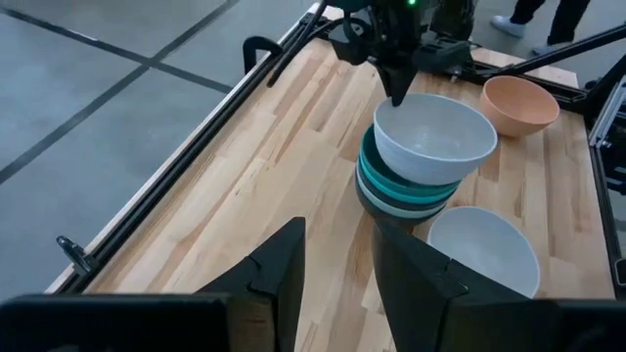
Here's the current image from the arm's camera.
Q1. Tell me how far the end effector's fingertips are from the white bowl at (435, 135). Report lengths in cm. Leave out the unit.
A1. 38.3

